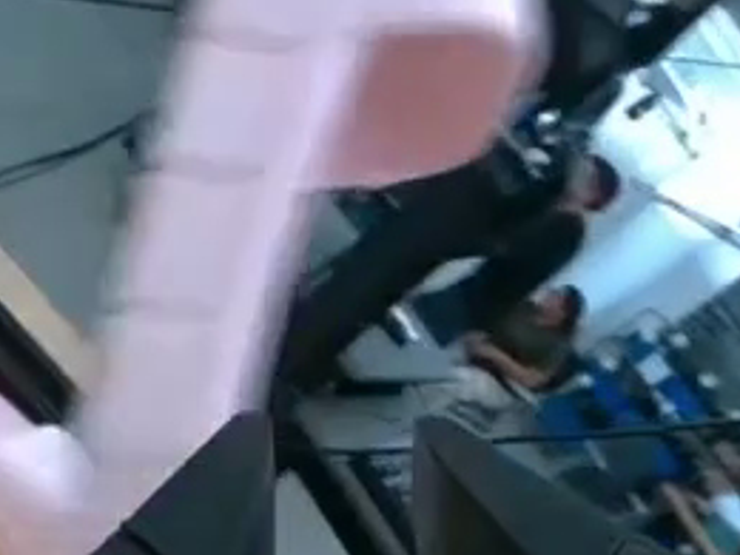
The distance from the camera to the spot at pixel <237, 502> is 8.0 cm.
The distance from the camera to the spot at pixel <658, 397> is 470.8 cm.
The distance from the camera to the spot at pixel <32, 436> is 60.2 cm.
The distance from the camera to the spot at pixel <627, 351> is 476.8 cm.
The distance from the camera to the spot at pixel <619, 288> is 473.0 cm.
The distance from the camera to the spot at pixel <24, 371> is 68.8 cm.
